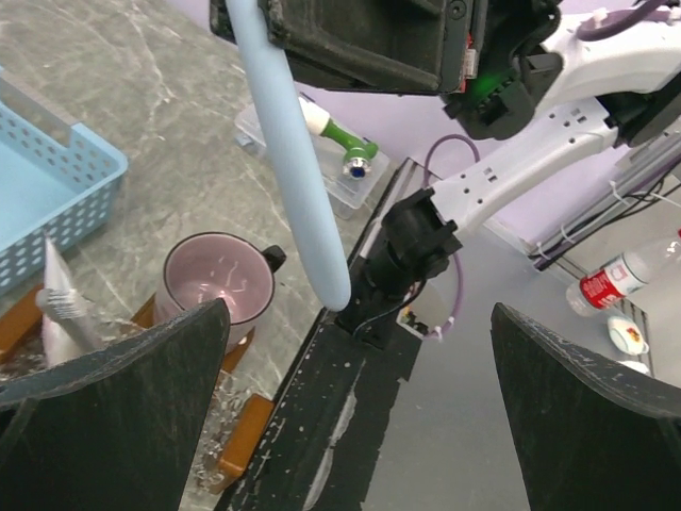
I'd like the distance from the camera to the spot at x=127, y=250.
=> 0.487 m.
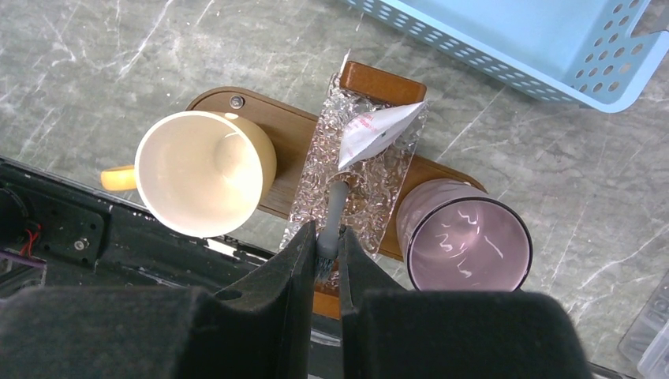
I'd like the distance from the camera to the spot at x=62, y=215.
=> 0.345 m.
